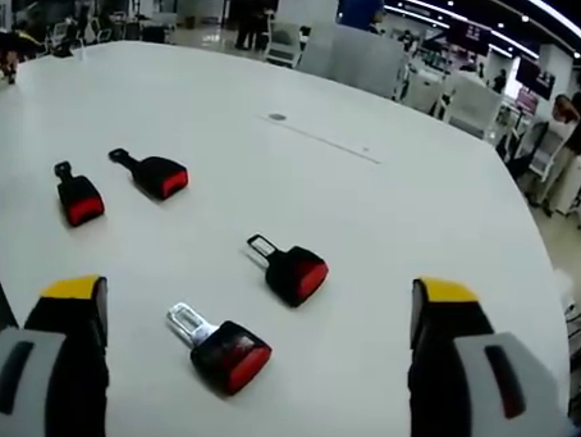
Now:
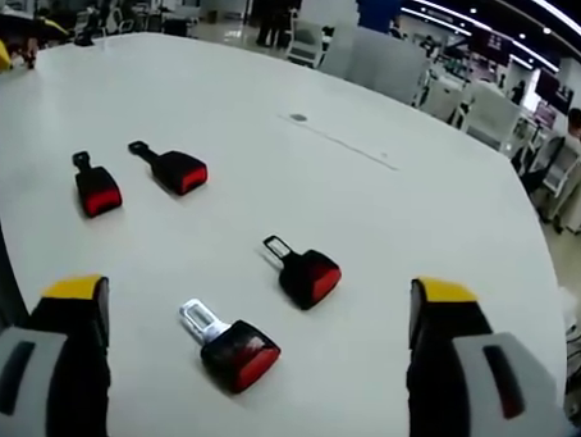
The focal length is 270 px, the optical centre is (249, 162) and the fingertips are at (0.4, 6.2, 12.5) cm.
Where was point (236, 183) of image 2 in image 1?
[216, 185]
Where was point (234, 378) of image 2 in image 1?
[226, 380]
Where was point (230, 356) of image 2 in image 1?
[220, 357]
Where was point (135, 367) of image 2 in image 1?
[128, 372]
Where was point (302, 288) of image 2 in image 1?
[289, 286]
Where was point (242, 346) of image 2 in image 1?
[232, 347]
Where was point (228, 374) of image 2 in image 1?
[219, 376]
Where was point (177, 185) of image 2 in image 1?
[158, 190]
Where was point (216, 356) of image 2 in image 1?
[206, 358]
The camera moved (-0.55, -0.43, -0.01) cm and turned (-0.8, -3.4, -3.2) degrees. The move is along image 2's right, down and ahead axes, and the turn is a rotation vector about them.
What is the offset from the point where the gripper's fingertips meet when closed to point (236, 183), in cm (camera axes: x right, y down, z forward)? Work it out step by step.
Same point in image 1: (216, 185)
Lens distortion: small
With the camera's turn undone = (216, 185) rotated by (0.8, 3.4, 3.2) degrees = (231, 180)
Shift in x = 231 − 236 = -5 px, too small to triangulate
Depth by eye ≈ 37.8 cm
Right of the camera = (x − centre x) × depth ÷ focal length = (236 − 249) × 37.8 ÷ 270 = -1.8 cm
Down from the camera = (y − centre y) × depth ÷ focal length = (183 − 162) × 37.8 ÷ 270 = 2.9 cm
From the fingertips = (right, down, depth) − fingertips = (-1.8, 2.9, 37.8) − (0.4, 6.2, 12.5) = (-2.2, -3.3, 25.3) cm
Would closing now pinch that exact spot? no
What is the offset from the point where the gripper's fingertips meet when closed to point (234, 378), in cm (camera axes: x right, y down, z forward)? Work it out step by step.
Same point in image 1: (226, 380)
Lens distortion: too large to triangulate
Depth by eye ≈ 14.6 cm
Right of the camera ≈ -1.0 cm
Down from the camera ≈ 15.3 cm
From the fingertips = (right, down, depth) − fingertips = (-1.0, 15.3, 14.6) − (0.4, 6.2, 12.5) = (-1.4, 9.1, 2.1) cm
Would closing now pinch that exact spot? no
